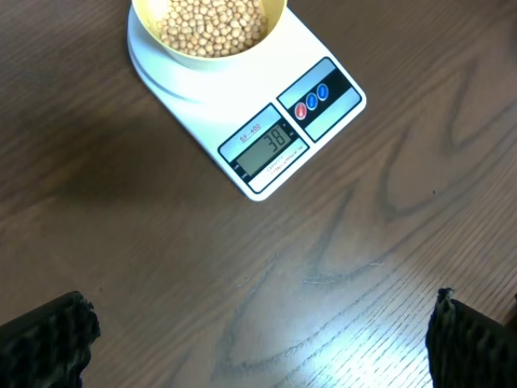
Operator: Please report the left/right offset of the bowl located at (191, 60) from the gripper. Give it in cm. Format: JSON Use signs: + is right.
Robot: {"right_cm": -5.6}
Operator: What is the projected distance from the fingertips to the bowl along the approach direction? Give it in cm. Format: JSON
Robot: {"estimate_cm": 21.7}
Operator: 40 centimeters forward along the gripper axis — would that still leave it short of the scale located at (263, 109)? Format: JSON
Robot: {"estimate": false}
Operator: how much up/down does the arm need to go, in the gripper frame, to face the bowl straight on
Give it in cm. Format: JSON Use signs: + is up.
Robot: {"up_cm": 4.6}
